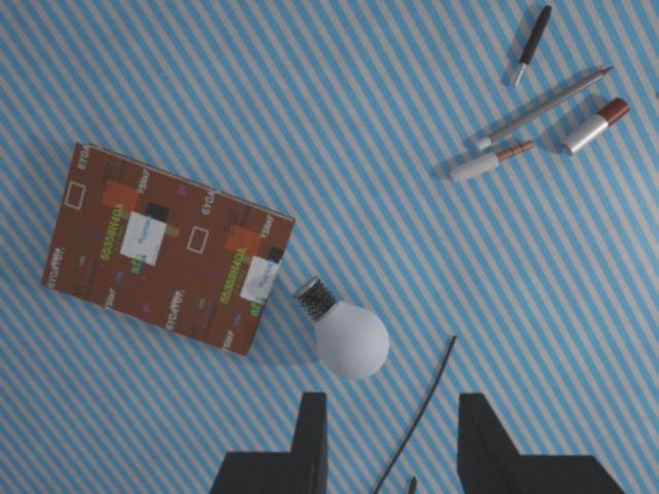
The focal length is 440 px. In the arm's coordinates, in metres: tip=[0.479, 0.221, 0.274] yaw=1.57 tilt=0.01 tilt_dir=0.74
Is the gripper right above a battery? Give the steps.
Battery: at (594, 127)
Going straight down, the gripper lands at: (358, 247)
Error right in the image ≈ 0.172 m
Error up in the image ≈ 0.091 m
Image right, in the arm's axes = (cos(yaw), sin(yaw)) = (cos(1.57), sin(1.57)) = (0.001, 1.000)
Image up, in the arm's axes = (-sin(yaw), cos(yaw)) = (-1.000, 0.001)
Move = error right × image right + error up × image up = 0.172 × (0.001, 1.000) + 0.091 × (-1.000, 0.001) = (-0.091, 0.172) m
New position = tip + move = (0.479, 0.221) + (-0.091, 0.172) = (0.388, 0.393) m
Length of the move = √((-0.091)² + 0.172²) = 0.195 m
Lined up (within 0.02 m)? 0.195 ≥ 0.02, so no
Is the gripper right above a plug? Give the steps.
Plug: at (487, 162)
Going straight down, the gripper lands at: (358, 247)
Error right in the image ≈ 0.097 m
Error up in the image ≈ 0.067 m
Image right, in the arm's axes = (cos(yaw), sin(yaw)) = (cos(1.57), sin(1.57)) = (0.001, 1.000)
Image up, in the arm's axes = (-sin(yaw), cos(yaw)) = (-1.000, 0.001)
Move = error right × image right + error up × image up = 0.097 × (0.001, 1.000) + 0.067 × (-1.000, 0.001) = (-0.067, 0.097) m
New position = tip + move = (0.479, 0.221) + (-0.067, 0.097) = (0.412, 0.318) m
Length of the move = √((-0.067)² + 0.097²) = 0.118 m
Lined up (within 0.02 m)? 0.118 ≥ 0.02, so no
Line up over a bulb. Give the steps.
Bulb: at (344, 332)
Going straight down, the gripper lands at: (358, 247)
Error right in the image ≈ -0.012 m
Error up in the image ≈ -0.054 m
Image right, in the arm's axes = (cos(yaw), sin(yaw)) = (cos(1.57), sin(1.57)) = (0.001, 1.000)
Image up, in the arm's axes = (-sin(yaw), cos(yaw)) = (-1.000, 0.001)
Move = error right × image right + error up × image up = -0.012 × (0.001, 1.000) + (-0.054) × (-1.000, 0.001) = (0.054, -0.012) m
New position = tip + move = (0.479, 0.221) + (0.054, -0.012) = (0.533, 0.209) m
Length of the move = √(0.054² + (-0.012)²) = 0.055 m
Lined up before moving (within 0.02 m)? 0.055 ≥ 0.02, so no
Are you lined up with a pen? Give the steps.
Pen: at (542, 108)
Going straight down, the gripper lands at: (358, 247)
Error right in the image ≈ 0.136 m
Error up in the image ≈ 0.105 m
Image right, in the arm's axes = (cos(yaw), sin(yaw)) = (cos(1.57), sin(1.57)) = (0.001, 1.000)
Image up, in the arm's axes = (-sin(yaw), cos(yaw)) = (-1.000, 0.001)
Move = error right × image right + error up × image up = 0.136 × (0.001, 1.000) + 0.105 × (-1.000, 0.001) = (-0.105, 0.136) m
New position = tip + move = (0.479, 0.221) + (-0.105, 0.136) = (0.374, 0.357) m
Length of the move = √((-0.105)² + 0.136²) = 0.172 m
Lined up (within 0.02 m)? 0.172 ≥ 0.02, so no
